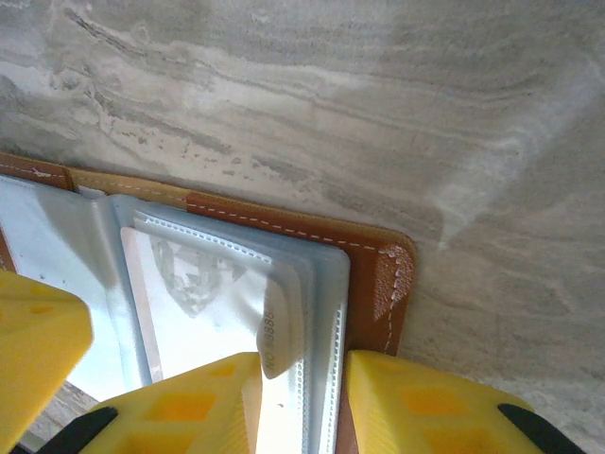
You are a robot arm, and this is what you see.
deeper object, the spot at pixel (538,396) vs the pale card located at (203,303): the pale card located at (203,303)
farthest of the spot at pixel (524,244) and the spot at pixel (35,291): the spot at pixel (35,291)
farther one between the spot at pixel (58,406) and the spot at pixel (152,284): the spot at pixel (58,406)
